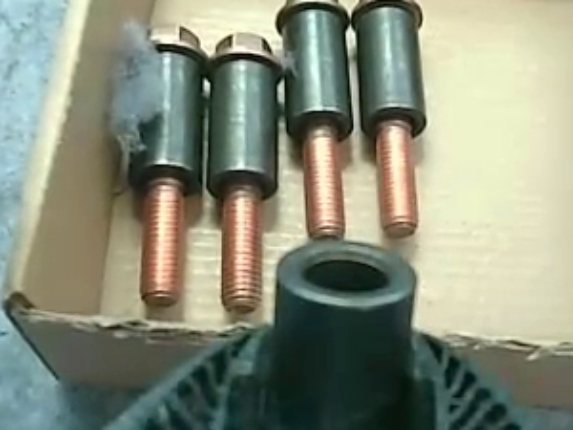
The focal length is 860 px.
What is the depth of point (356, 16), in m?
0.241
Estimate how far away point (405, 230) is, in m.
0.216
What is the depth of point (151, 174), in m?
0.207
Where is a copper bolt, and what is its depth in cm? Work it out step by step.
Location: (392, 142)
Endpoints: (393, 119), (400, 237)
Apparent span = sqrt((400 - 393)**2 + (237 - 119)**2) = 118 px
Real span ~ 3.2 cm
Depth = focal length * real span / apparent span = 860 * 3.2 / 118 = 23.3 cm
